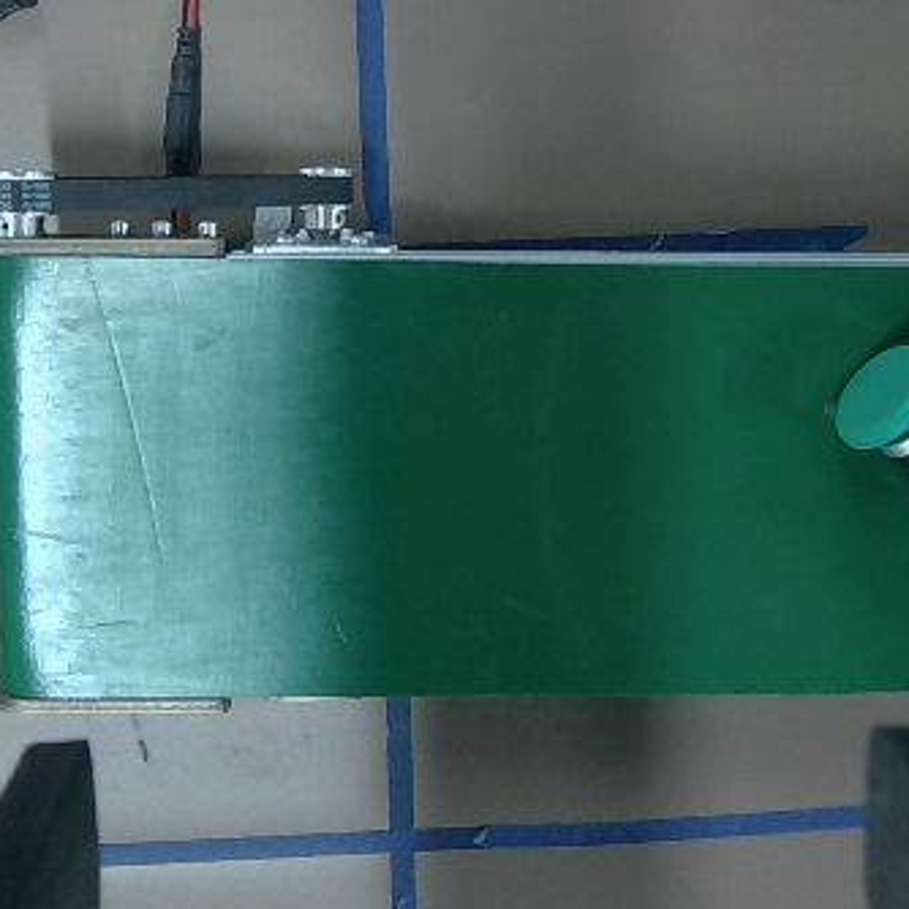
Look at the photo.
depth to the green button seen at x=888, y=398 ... 0.41 m
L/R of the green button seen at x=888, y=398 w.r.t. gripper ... Right
